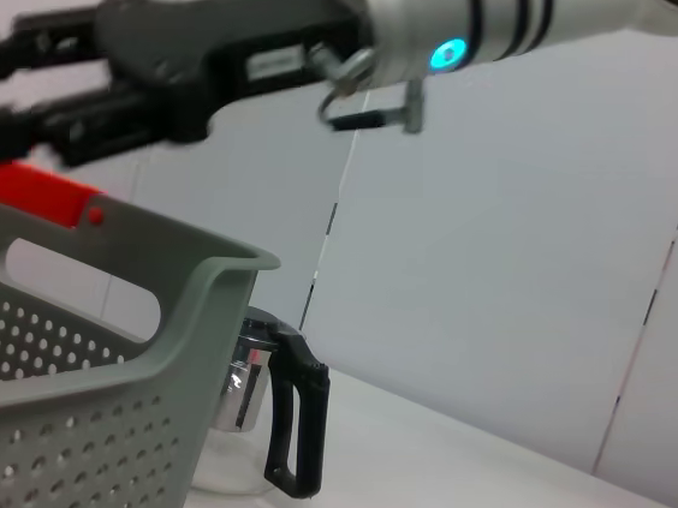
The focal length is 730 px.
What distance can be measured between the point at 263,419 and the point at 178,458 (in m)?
0.287

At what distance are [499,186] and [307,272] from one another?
26.1 centimetres

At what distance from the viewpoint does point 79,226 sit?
0.374 m

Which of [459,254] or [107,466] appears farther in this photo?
[459,254]

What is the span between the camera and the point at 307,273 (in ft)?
3.087

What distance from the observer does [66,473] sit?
0.222 meters

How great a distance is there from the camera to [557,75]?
0.845 m

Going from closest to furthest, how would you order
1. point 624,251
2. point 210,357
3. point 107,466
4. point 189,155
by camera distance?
1. point 107,466
2. point 210,357
3. point 189,155
4. point 624,251

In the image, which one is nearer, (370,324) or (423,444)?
(423,444)

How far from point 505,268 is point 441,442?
226 millimetres

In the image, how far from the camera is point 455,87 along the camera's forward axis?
881 millimetres

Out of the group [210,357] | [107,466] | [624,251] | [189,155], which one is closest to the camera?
[107,466]

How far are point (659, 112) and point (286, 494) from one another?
1.938 feet

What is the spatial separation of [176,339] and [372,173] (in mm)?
693

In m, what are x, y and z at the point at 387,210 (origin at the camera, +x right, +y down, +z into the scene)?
(0.061, -0.054, 0.914)

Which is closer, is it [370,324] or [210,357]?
[210,357]

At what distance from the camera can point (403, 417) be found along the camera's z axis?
0.814 m

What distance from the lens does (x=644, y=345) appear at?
82.0 cm

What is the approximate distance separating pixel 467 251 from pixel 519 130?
154 millimetres

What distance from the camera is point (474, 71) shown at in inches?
34.34

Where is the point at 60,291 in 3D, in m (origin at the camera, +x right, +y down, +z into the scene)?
(-0.210, 0.028, 0.554)

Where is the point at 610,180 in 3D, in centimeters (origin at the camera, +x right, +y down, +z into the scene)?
(30.2, -8.2, 83.0)

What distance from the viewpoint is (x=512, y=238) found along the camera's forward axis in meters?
0.865
